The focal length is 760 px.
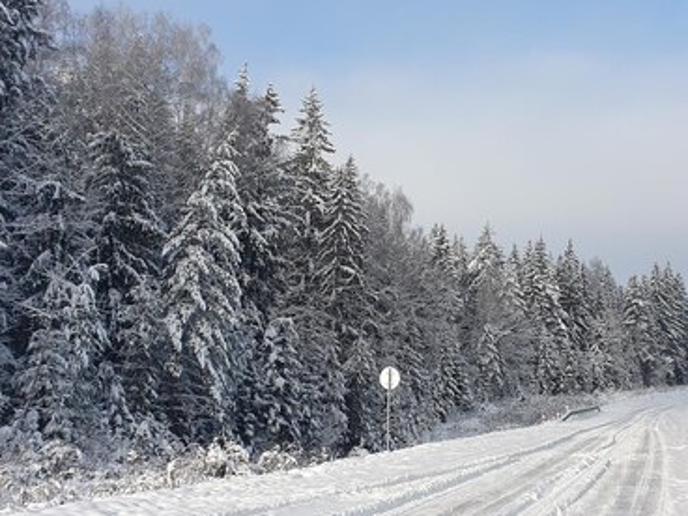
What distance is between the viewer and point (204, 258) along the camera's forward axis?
25.3 metres

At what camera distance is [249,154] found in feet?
104

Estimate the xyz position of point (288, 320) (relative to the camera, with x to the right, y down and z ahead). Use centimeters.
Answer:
(-217, 250, 3142)

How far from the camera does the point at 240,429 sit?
99.3 feet

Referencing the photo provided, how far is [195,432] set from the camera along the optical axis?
92.5 feet

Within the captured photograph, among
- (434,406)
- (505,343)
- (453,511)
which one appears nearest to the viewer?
(453,511)

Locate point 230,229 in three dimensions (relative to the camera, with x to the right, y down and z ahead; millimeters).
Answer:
(-4029, -1079, 28133)

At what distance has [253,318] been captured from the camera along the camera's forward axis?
3125 cm

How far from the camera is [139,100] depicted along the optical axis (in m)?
26.9

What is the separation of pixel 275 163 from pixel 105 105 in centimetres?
917

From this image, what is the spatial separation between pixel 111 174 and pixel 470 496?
1912 cm

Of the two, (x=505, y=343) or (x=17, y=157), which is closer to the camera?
(x=17, y=157)

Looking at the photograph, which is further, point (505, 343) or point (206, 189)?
point (505, 343)

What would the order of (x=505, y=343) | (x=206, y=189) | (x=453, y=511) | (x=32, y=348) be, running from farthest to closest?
(x=505, y=343), (x=206, y=189), (x=32, y=348), (x=453, y=511)

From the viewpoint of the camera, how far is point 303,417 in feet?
105

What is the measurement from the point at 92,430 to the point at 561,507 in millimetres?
16831

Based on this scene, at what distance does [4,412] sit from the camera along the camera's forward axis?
21856 mm

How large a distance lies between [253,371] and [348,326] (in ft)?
17.2

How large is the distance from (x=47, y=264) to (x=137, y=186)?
4.59 meters

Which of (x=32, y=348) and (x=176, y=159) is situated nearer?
(x=32, y=348)

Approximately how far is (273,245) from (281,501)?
23073mm

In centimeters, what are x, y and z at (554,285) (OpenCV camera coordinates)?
(2186, 285, 7723)

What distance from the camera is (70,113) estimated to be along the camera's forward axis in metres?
26.9
